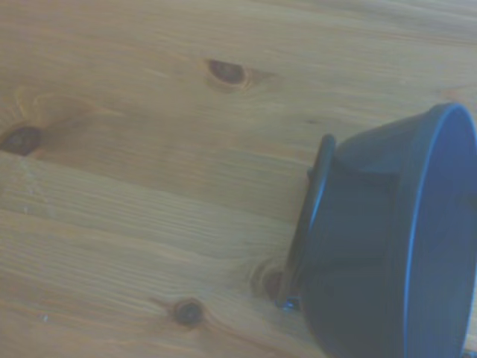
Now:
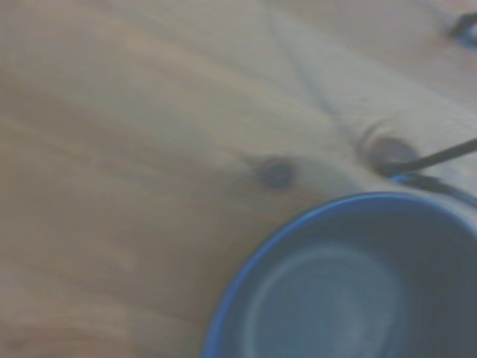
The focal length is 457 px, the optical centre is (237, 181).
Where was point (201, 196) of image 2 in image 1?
[146, 321]
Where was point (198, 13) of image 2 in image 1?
[139, 171]
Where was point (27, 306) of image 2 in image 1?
out of view
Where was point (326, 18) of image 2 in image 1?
[245, 160]
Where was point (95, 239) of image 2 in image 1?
out of view
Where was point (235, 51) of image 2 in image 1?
[170, 196]
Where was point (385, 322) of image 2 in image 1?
out of view
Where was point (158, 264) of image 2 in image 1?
out of view
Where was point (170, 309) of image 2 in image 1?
out of view
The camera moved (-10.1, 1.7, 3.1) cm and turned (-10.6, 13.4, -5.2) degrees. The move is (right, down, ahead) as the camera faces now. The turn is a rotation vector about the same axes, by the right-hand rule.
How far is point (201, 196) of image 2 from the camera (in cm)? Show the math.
Match in image 1: (146, 321)
Lens distortion: small
Corrected for the turn = (146, 321) rotated by (10.6, -13.4, 5.2) degrees = (24, 226)
Shift in x = 24 - 201 = -177 px
Pixels from centre = 24 - 237 = -213 px
Depth = (focal length * move right - pixels from centre * move ahead) / shift = (457 * (-10.1) - (-213) * 3.1) / (-177) = (-4615.7 - (-660.3)) / (-177) = -3955.4 / (-177) = 22.3 cm
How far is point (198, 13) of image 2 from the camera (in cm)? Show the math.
Match in image 1: (139, 171)
Lens distortion: small
Corrected for the turn = (139, 171) rotated by (10.6, -13.4, 5.2) degrees = (20, 65)
Shift in x = 20 - 198 = -178 px
Pixels from centre = 20 - 237 = -217 px
Depth = (focal length * move right - pixels from centre * move ahead) / shift = (457 * (-10.1) - (-217) * 3.1) / (-178) = (-4615.7 - (-672.7)) / (-178) = -3943 / (-178) = 22.2 cm
